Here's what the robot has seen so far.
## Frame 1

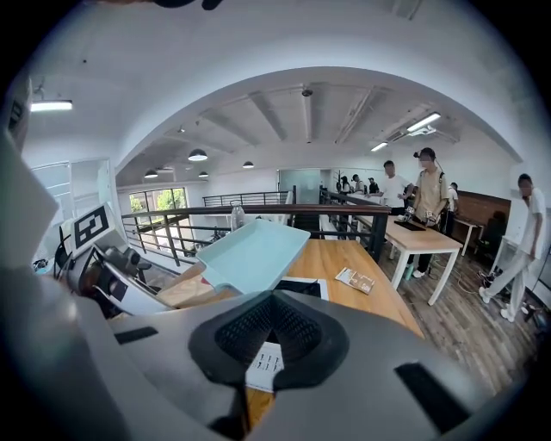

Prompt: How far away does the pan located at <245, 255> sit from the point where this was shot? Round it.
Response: 0.3 metres

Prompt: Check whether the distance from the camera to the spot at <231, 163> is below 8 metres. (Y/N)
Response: Y

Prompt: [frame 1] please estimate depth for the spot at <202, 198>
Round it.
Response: 6.5 metres

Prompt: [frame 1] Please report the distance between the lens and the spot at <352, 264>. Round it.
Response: 0.6 metres

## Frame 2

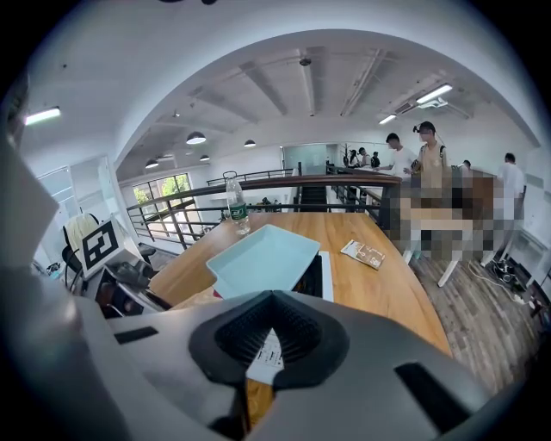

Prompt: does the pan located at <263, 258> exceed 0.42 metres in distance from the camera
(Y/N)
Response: N

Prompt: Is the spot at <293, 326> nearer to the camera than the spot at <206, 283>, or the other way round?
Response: the spot at <293, 326>

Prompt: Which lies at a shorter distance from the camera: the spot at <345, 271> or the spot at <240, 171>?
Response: the spot at <345, 271>

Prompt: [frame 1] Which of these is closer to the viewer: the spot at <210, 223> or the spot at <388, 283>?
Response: the spot at <388, 283>

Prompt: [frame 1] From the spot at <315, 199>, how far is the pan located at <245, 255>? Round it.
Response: 6.5 metres

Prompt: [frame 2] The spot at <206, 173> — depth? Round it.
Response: 6.3 metres

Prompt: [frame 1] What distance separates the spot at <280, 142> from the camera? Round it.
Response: 5.5 metres

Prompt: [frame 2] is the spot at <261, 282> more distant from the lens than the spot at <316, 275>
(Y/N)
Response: N

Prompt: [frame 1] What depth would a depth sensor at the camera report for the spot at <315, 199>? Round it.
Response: 6.3 metres

